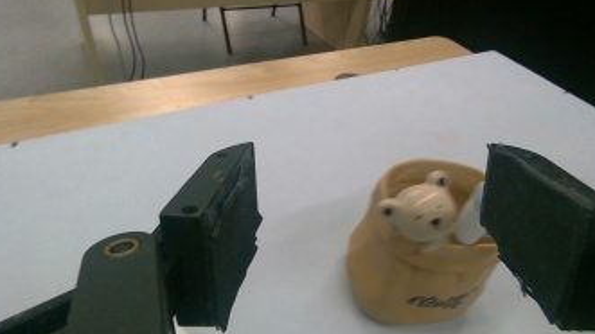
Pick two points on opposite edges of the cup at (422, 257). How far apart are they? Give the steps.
Physical span ≈ 9.3 cm
Edges: (422, 160), (422, 322)
Apparent span = 322 - 160 = 162 px
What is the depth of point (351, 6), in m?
1.78
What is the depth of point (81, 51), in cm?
176.9
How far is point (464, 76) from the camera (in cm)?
51.2
